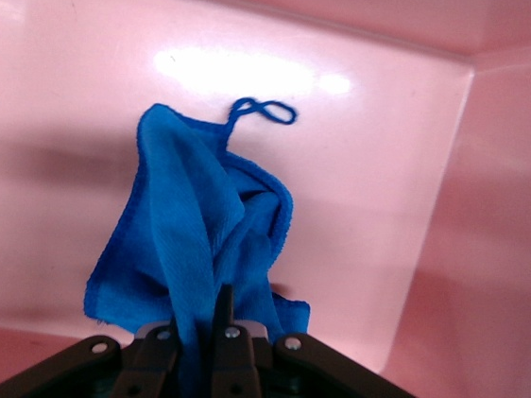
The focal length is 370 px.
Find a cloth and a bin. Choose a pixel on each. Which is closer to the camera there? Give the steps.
Cloth: pixel (192, 246), depth ≈ 13.5 cm
Bin: pixel (395, 45), depth ≈ 20.6 cm
Depths: 13.5 < 20.6
Closer to the camera: cloth
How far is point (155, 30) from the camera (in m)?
0.198
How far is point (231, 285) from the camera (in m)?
0.161
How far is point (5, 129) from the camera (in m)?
0.200
